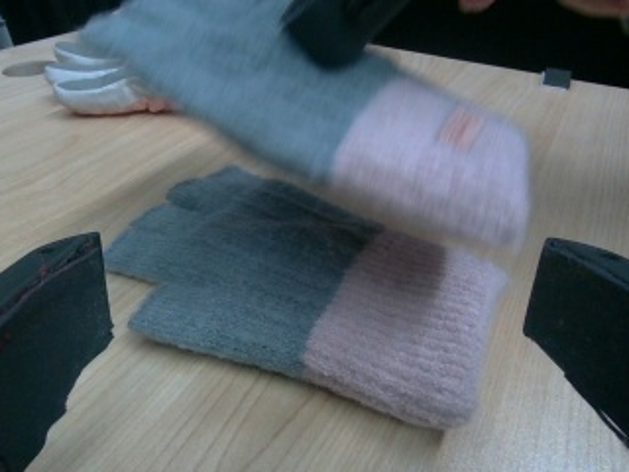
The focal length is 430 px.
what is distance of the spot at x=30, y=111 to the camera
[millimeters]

Around 309 millimeters.

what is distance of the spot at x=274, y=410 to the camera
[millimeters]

Around 137 millimeters.

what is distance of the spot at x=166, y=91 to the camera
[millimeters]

Around 134 millimeters.

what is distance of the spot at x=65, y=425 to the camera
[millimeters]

Around 127 millimeters.

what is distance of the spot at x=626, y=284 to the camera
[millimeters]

Around 74 millimeters.

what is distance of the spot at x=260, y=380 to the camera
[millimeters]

Around 145 millimeters.

